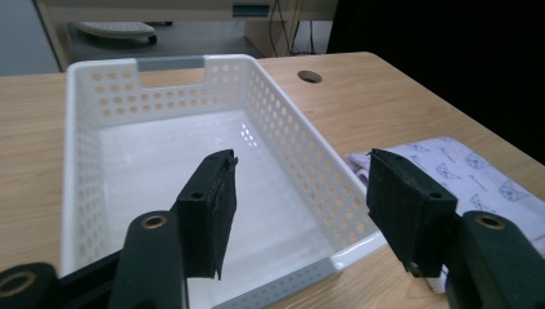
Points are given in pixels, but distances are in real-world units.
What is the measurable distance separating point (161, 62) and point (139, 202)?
0.165 m

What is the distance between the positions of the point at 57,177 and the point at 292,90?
1.177ft

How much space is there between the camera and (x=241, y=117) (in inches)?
15.96

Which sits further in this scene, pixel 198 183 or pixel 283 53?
pixel 283 53

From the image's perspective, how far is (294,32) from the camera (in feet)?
5.569

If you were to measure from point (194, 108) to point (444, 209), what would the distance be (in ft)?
1.177

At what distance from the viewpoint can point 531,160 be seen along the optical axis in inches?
18.12

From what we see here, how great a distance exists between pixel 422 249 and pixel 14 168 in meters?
0.372

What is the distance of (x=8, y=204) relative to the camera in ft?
0.842

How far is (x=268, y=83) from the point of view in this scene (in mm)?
341

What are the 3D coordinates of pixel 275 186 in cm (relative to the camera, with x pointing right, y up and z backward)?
(0.3, -3.6, -32.4)

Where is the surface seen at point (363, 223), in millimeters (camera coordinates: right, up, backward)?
(76, -58, -235)

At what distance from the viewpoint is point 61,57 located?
1.195 meters

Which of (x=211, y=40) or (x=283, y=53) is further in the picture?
(x=211, y=40)

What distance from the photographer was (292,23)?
164.4cm

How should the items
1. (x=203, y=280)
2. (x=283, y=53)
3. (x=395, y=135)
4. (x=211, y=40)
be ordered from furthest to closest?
(x=211, y=40)
(x=283, y=53)
(x=395, y=135)
(x=203, y=280)

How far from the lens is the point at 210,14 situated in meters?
1.416
